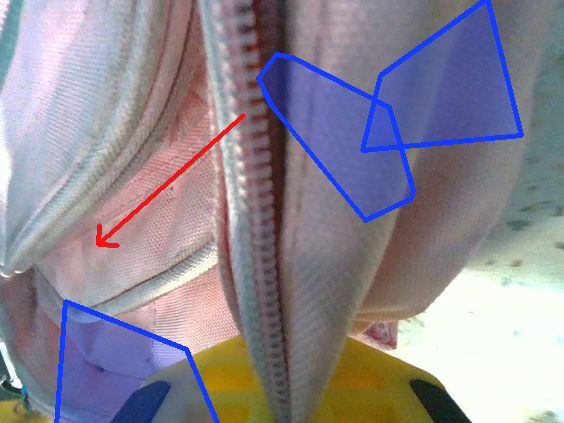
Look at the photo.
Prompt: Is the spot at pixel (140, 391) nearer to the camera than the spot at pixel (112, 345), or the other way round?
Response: The spot at pixel (140, 391).

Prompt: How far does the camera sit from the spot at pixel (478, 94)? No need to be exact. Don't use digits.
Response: Eight centimetres.

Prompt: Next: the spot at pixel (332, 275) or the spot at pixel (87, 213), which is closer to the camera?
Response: The spot at pixel (332, 275).

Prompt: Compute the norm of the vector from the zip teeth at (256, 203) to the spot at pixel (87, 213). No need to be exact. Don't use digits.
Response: Nine centimetres.

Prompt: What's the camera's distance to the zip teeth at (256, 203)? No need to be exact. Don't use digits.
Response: Six centimetres.

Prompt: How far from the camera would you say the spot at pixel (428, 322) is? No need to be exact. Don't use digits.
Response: Twelve centimetres.

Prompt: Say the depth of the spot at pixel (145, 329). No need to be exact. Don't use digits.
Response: Fourteen centimetres.

